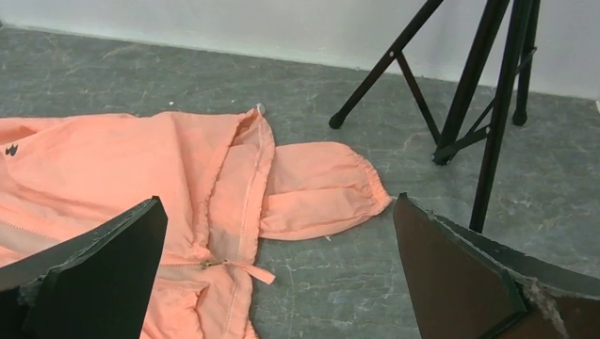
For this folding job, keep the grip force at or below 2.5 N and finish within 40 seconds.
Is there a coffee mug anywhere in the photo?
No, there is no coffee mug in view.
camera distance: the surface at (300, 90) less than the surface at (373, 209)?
no
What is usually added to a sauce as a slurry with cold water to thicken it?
Cornstarch
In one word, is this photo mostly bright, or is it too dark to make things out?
Bright
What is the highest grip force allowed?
The highest grip force allowed is 2.5 N.
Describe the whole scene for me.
A light orange zip-up garment lies spread out on a dark grey floor with a pale wall behind it. The black legs of a stand or tripod are at the upper right. Two dark gripper fingers reach in from the lower left and lower right.
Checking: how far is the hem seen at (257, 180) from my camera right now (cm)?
The camera is 49.5 cm from the hem seen at (257, 180).
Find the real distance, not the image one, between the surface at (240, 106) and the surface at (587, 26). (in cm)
50.2 cm or so.
